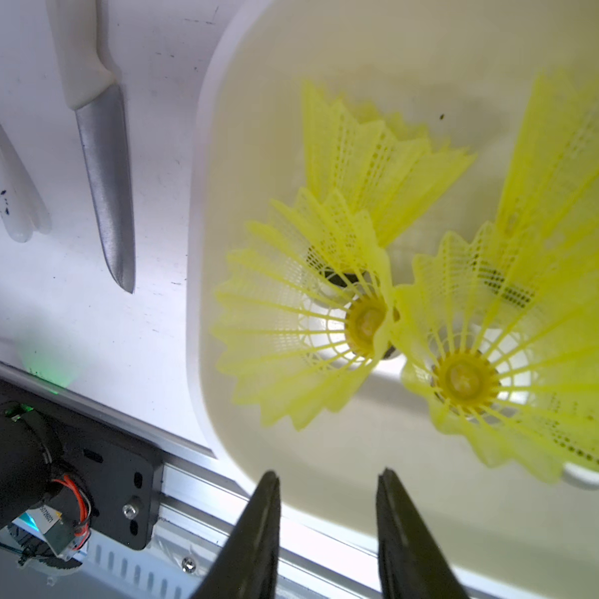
[request] If one sentence says the knife near (92, 90) is not left of centre and another says the knife near (92, 90) is not right of centre, which sentence is wrong, the second or the first?
A) the first B) the second
[reply] A) the first
[request] The knife near (92, 90) lands on which side, right or left, if the image is flipped top-to-bottom?
A) right B) left
[reply] B) left
